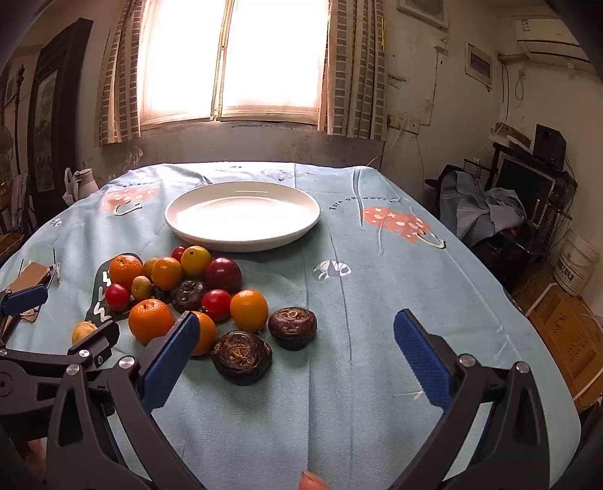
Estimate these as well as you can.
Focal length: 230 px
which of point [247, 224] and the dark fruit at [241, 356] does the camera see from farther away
point [247, 224]
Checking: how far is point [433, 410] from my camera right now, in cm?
12.7 cm
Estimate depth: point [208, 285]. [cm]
22.9 cm
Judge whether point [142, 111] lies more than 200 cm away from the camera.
nope
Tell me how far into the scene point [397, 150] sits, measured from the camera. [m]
1.142 m
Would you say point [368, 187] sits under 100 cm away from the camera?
yep
